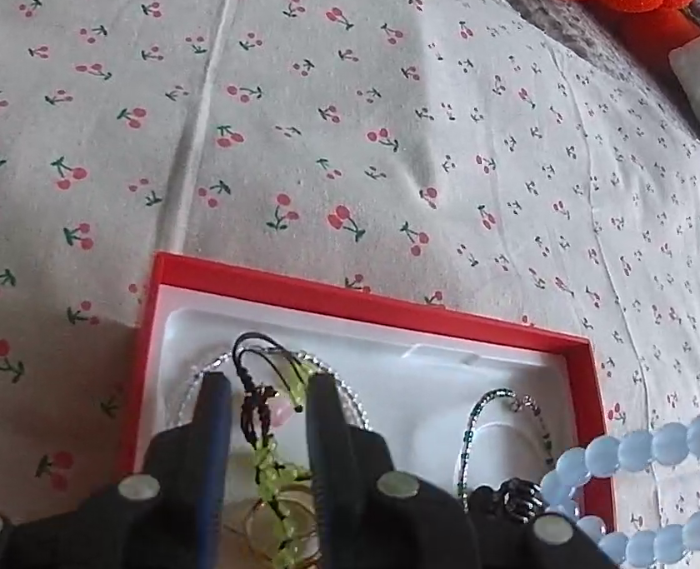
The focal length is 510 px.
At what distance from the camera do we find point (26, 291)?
5.93 inches

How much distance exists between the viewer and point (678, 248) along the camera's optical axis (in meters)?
0.418

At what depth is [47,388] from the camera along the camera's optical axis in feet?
0.467

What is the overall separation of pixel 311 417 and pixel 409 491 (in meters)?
0.030

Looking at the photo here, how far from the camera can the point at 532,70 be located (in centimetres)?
36.8

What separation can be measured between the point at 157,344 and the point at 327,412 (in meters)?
0.058

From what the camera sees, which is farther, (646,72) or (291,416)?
(646,72)

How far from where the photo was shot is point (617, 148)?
0.415m

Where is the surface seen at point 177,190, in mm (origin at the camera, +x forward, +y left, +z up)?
(198, 70, 39)

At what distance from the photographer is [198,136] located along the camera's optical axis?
8.47 inches

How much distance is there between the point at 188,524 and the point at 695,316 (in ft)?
1.519

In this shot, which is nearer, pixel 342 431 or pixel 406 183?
pixel 342 431

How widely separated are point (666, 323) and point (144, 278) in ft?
1.238

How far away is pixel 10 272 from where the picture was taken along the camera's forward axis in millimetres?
150

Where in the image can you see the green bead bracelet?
[282, 488]

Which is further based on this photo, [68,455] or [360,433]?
[68,455]

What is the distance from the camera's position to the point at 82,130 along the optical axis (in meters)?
0.187

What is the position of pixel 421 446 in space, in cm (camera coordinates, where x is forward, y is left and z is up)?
(16.8, -2.5, -5.5)

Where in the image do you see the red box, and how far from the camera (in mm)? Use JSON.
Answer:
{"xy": [374, 311], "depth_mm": 164}
